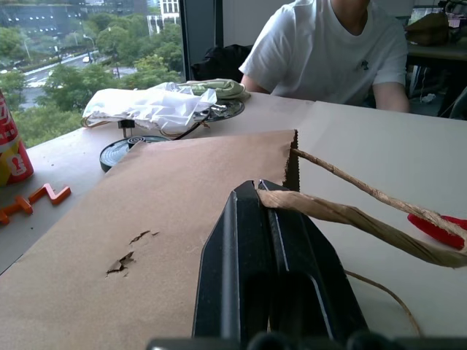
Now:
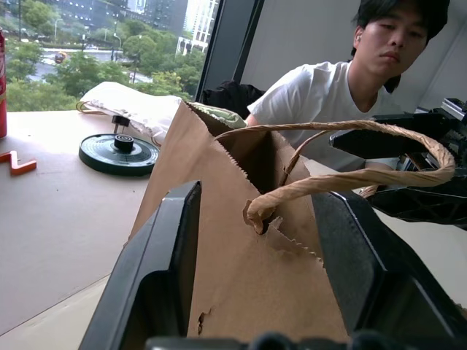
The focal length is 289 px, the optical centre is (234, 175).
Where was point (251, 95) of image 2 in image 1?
[238, 54]
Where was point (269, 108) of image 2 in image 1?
[260, 62]
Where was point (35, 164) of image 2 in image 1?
[69, 189]
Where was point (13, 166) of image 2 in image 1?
[52, 197]
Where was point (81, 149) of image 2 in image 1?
[102, 163]
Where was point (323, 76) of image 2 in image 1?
[305, 11]
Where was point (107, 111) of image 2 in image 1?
[110, 118]
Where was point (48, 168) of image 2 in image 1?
[81, 189]
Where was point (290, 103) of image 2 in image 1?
[280, 51]
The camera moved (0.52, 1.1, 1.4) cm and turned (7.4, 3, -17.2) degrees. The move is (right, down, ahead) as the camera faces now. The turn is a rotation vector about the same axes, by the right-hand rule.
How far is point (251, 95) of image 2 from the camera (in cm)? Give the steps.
In image 1: (238, 54)
Lens distortion: small
Corrected for the turn = (238, 54) rotated by (-7.4, -3, 17.2) degrees = (252, 100)
Shift in y = 100 − 95 = 5 px, too small to triangulate
Depth by eye ≈ 96.7 cm
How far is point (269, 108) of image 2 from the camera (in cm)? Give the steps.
In image 1: (260, 62)
Lens distortion: small
Corrected for the turn = (260, 62) rotated by (-7.4, -3, 17.2) degrees = (270, 113)
Shift in y = 113 − 108 = 5 px, too small to triangulate
Depth by eye ≈ 84.2 cm
